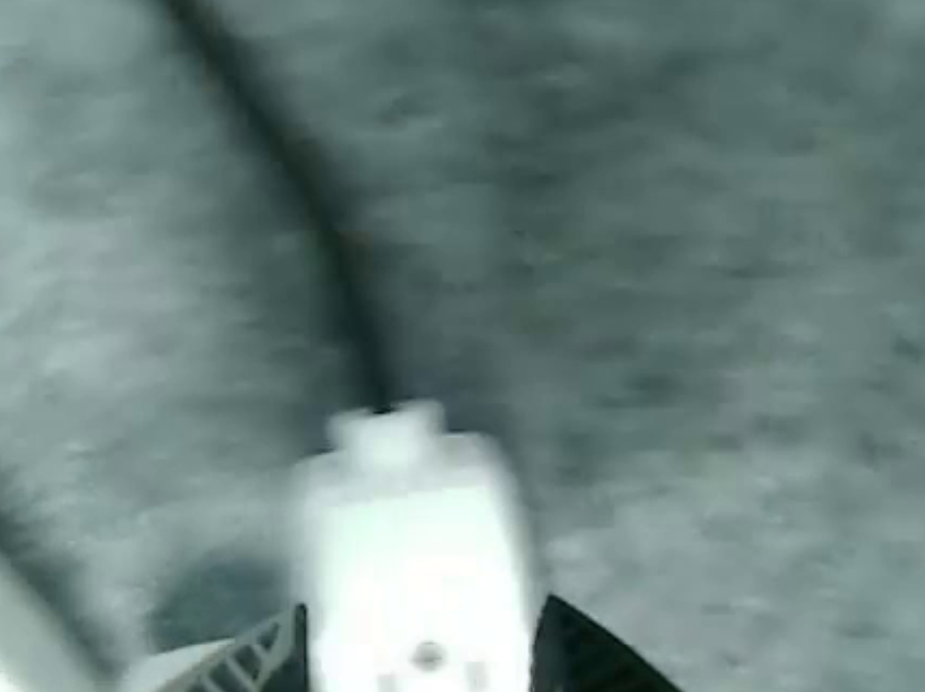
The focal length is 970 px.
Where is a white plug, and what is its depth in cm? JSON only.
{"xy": [410, 537], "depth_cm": 12.5}
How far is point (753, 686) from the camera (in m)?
0.157
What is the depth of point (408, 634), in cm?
13.0
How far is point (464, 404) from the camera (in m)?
0.139
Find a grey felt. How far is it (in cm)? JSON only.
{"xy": [732, 225], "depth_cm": 13.0}
